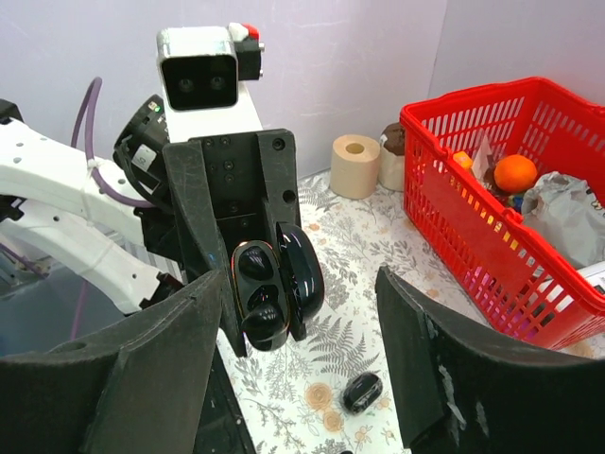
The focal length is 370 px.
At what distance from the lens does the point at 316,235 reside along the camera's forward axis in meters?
0.786

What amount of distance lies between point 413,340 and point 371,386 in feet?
1.619

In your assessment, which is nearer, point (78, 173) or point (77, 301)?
point (78, 173)

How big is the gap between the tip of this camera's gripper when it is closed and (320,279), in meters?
0.019

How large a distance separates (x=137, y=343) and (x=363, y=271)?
2.163 feet

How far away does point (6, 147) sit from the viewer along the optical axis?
1.153 feet

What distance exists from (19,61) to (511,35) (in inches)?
34.44

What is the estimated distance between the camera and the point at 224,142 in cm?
22.4

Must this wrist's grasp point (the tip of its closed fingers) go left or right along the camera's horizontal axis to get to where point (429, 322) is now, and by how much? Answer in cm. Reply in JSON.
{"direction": "right", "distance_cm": 3.3}

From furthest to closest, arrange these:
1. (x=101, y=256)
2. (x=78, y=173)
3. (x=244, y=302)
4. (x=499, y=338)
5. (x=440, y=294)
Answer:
(x=440, y=294)
(x=101, y=256)
(x=78, y=173)
(x=244, y=302)
(x=499, y=338)

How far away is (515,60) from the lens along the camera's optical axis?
2.458 ft

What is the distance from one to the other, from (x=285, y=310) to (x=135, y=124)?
0.641 ft

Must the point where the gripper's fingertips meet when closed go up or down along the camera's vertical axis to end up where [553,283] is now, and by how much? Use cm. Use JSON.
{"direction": "down", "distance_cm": 4.4}

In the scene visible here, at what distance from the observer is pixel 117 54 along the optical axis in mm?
604

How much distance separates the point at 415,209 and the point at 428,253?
0.307 feet

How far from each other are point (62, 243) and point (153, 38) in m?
0.377

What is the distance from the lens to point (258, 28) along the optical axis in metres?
0.679

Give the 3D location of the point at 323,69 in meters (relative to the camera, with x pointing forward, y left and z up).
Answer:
(0.794, -0.045, 0.347)

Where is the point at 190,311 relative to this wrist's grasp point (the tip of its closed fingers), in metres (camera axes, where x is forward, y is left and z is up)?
(-0.043, 0.031, -0.004)

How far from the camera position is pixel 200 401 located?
0.120m

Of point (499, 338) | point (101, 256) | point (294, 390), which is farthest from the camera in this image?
point (294, 390)

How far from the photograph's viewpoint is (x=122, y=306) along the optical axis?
0.514m

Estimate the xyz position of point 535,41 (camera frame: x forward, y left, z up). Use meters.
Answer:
(0.702, -0.445, 0.363)

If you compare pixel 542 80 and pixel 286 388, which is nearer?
pixel 286 388

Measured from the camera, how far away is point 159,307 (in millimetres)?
102

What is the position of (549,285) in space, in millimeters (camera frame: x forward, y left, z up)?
(454, -305, -67)

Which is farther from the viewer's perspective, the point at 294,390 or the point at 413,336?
the point at 294,390
